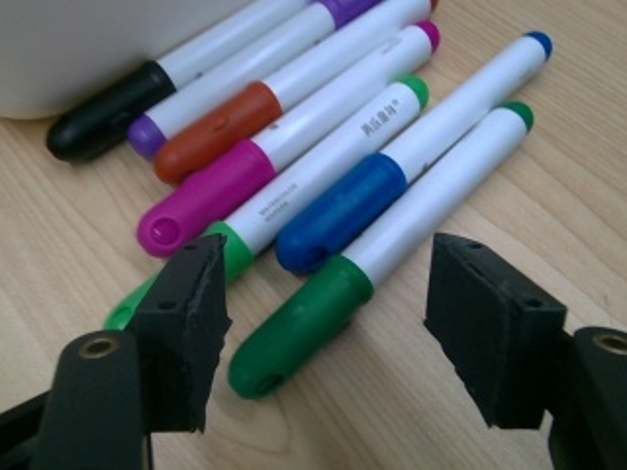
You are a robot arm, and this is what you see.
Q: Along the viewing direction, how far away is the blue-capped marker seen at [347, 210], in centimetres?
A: Around 13.1cm.
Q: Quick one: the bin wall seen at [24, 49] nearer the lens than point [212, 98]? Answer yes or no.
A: Yes.
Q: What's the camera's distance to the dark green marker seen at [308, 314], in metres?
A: The camera is 0.119m from the dark green marker seen at [308, 314].
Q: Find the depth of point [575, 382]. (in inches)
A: About 2.6in.
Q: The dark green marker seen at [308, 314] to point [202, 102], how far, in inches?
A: 3.2in or so.
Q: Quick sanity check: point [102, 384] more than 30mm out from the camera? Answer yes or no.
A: Yes.
